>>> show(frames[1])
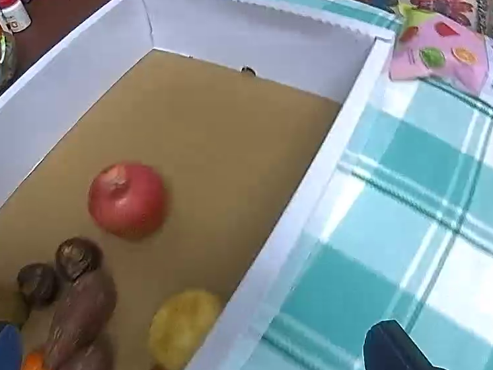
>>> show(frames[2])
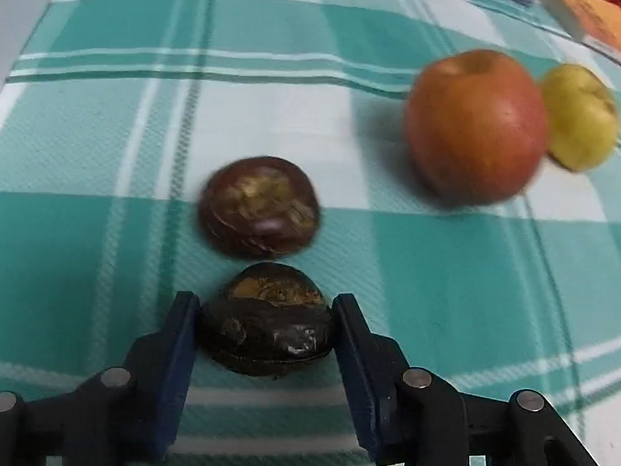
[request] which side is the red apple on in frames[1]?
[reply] left
